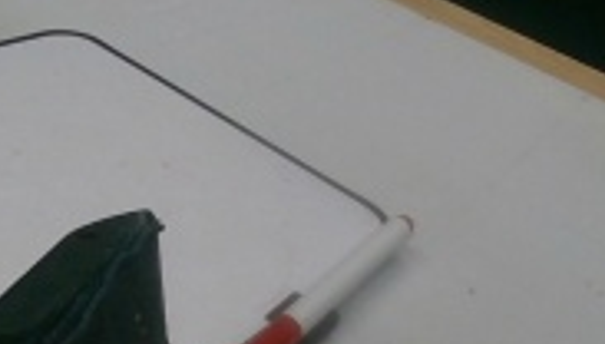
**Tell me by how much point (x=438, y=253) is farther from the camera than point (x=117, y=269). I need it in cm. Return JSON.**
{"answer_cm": 19.7}

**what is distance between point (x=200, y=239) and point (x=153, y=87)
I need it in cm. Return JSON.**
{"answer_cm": 10.8}

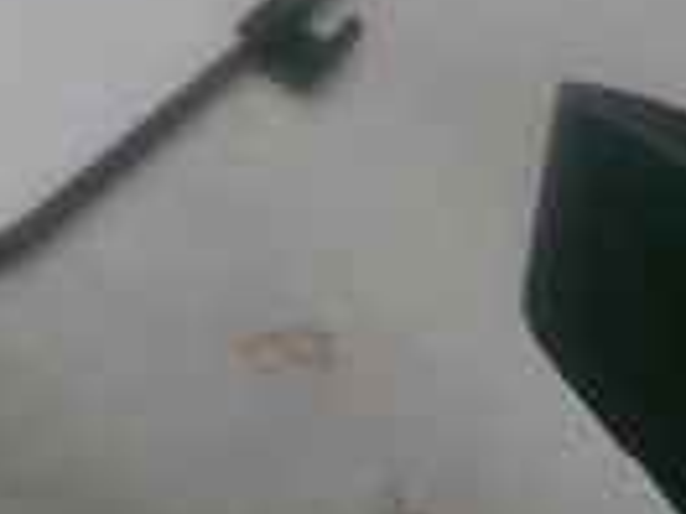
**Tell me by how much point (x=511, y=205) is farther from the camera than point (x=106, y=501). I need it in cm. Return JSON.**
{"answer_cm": 5.3}

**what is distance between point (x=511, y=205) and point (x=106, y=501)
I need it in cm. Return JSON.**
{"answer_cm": 9.1}

